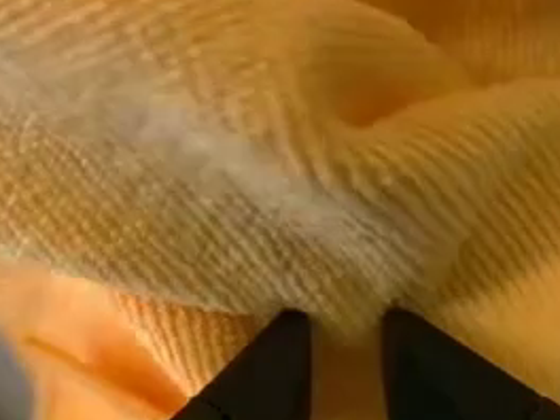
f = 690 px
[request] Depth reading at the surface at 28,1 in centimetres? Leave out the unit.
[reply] 9.1
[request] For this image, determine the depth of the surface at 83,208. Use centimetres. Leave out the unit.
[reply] 10.2
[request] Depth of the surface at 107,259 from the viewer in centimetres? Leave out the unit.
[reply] 10.4
